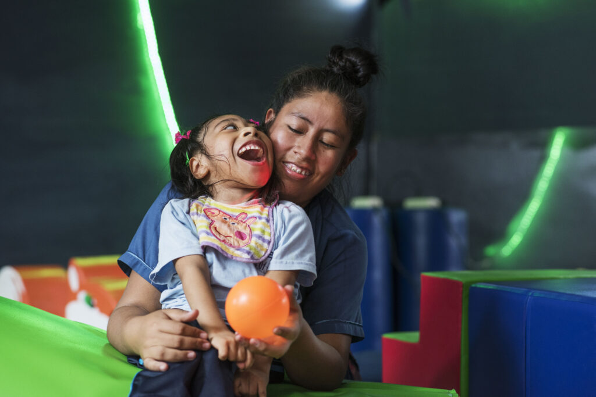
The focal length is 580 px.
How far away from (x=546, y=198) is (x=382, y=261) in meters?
1.23

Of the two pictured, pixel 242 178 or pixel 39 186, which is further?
pixel 39 186

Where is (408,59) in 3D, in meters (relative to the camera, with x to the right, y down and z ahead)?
(0.76, -0.96, 4.01)

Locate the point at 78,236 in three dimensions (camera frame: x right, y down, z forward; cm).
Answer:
(-75, 13, 199)

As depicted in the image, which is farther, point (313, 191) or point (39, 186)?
point (39, 186)

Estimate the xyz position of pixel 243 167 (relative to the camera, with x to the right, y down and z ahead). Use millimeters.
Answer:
(-97, -56, 1034)

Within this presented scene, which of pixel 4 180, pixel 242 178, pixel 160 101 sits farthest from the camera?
pixel 160 101

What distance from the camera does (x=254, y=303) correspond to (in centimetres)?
76

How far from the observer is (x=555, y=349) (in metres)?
1.16

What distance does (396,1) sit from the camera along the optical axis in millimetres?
4004

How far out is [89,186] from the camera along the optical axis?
2002 mm

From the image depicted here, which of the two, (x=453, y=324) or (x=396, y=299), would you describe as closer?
(x=453, y=324)

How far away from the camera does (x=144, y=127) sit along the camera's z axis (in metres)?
2.13

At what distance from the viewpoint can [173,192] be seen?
3.85ft

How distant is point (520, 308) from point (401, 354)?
20.8 inches

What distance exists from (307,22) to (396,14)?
133 centimetres

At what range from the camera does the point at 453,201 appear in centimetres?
396

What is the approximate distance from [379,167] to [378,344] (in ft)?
4.70

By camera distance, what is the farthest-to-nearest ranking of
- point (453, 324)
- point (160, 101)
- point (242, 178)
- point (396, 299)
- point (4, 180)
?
1. point (396, 299)
2. point (160, 101)
3. point (4, 180)
4. point (453, 324)
5. point (242, 178)

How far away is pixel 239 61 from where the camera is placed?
2.44 m

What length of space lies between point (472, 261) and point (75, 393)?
333cm

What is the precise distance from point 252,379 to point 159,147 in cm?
146

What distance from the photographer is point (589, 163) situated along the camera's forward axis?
352cm
